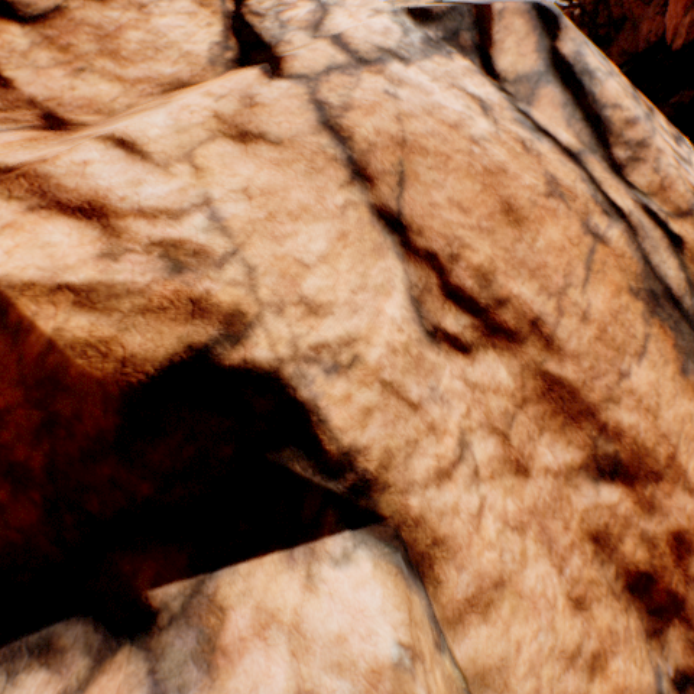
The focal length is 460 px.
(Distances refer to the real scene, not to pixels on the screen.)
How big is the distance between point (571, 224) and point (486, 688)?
373 centimetres

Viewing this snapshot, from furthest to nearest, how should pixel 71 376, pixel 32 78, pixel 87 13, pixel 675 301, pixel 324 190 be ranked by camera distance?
pixel 675 301
pixel 87 13
pixel 32 78
pixel 324 190
pixel 71 376

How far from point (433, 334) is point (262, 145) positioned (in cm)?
180

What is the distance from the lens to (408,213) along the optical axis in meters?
3.58

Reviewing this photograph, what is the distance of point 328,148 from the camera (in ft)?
11.0

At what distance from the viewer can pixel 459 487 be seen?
9.94 ft

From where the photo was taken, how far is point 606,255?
445 cm

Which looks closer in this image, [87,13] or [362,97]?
[362,97]

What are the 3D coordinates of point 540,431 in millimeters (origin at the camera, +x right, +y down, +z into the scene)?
(1501, 650, 3679)

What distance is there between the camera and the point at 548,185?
14.3 feet

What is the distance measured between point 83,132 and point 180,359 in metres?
2.15

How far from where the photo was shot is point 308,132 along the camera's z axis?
339 cm

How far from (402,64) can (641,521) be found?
4515 mm

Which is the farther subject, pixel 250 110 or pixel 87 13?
pixel 87 13

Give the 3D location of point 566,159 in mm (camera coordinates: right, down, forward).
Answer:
(2261, -1947, 4754)

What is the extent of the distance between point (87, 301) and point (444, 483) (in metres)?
2.30

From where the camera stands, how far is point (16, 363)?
2.18 m

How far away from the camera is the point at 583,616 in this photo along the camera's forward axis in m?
3.33

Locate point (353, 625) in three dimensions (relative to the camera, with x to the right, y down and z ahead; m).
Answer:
(0.03, 1.28, 2.20)

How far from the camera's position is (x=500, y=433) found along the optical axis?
11.2 ft

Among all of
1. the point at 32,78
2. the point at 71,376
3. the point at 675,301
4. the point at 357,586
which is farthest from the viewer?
the point at 675,301

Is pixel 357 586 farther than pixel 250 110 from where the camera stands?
No

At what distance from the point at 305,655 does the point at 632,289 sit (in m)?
4.23
